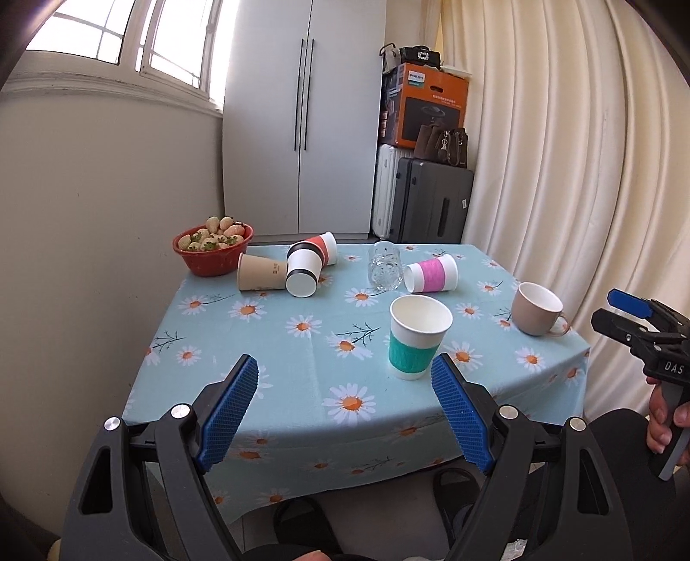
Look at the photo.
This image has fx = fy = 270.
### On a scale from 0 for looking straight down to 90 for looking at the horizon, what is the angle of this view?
61 deg

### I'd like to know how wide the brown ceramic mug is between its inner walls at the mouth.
9 centimeters

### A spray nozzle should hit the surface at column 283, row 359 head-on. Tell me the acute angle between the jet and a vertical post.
0 deg

